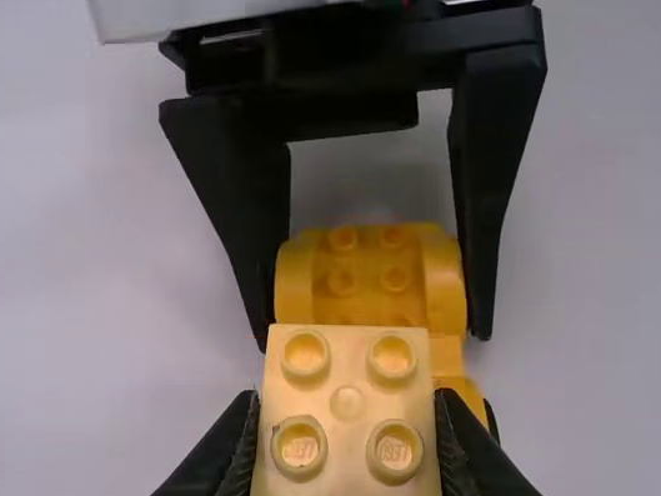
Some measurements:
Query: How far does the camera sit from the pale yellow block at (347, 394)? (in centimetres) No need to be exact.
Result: about 9 cm
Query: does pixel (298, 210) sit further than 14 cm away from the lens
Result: yes
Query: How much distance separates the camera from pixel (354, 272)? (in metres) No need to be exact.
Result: about 0.15 m
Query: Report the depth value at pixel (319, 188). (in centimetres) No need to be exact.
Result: about 21 cm
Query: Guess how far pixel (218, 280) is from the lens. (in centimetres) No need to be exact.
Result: about 19 cm
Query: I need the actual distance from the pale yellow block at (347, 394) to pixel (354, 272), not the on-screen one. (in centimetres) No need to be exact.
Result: about 6 cm
